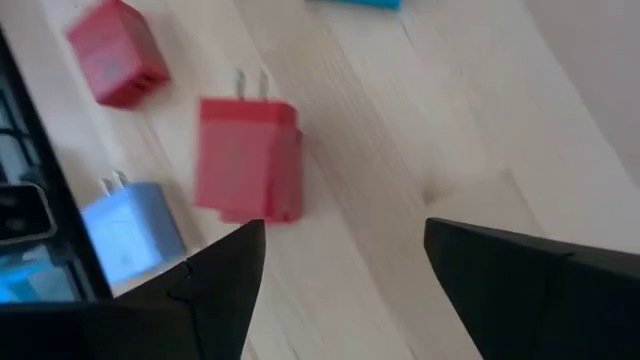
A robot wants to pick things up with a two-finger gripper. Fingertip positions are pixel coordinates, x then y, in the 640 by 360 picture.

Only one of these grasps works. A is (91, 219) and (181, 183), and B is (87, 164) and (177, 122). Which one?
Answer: A

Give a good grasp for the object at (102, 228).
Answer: [[125, 180], [171, 279]]

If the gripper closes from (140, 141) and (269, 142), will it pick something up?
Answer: No

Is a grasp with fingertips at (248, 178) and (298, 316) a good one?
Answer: No

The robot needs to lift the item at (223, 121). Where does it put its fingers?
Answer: [[254, 91], [278, 235]]

